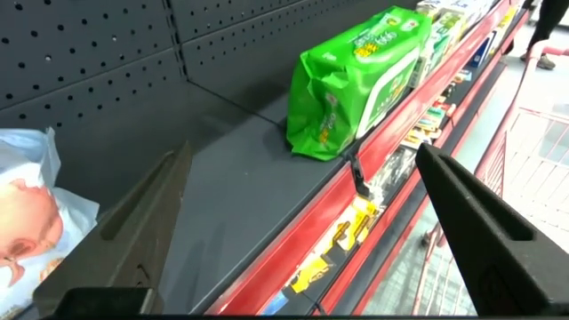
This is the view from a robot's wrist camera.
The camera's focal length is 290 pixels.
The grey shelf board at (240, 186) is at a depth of 12 in.
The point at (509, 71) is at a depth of 94 in.
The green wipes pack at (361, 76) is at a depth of 10 in.
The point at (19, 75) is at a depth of 12 in.
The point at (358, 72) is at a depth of 10 in.
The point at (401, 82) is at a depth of 13 in.
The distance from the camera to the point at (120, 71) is 15 in.
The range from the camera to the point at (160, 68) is 17 in.
